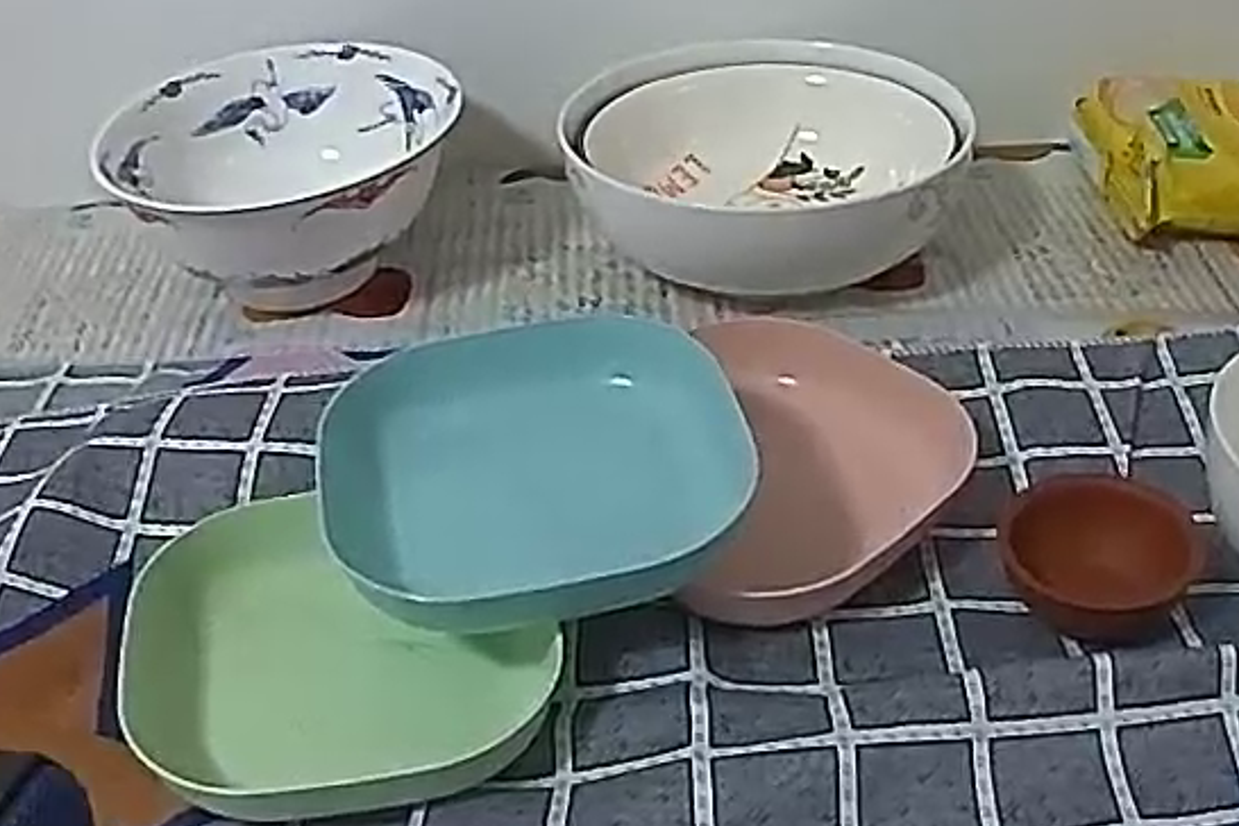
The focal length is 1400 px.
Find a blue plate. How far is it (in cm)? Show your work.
Location: (523, 475)
Edges: (321, 506), (752, 440)
Span in pixels = √((752 − 321)² + (506 − 440)²) = 436 px
Physical span ≈ 14.6 cm
Depth = focal length × physical span ÷ span in pixels = 1400 × 14.6 ÷ 436 = 46.9 cm
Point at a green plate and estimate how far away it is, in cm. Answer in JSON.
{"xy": [271, 690], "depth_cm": 44.5}
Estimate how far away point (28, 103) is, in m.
0.72
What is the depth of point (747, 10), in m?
0.73
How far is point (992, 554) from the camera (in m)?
0.50
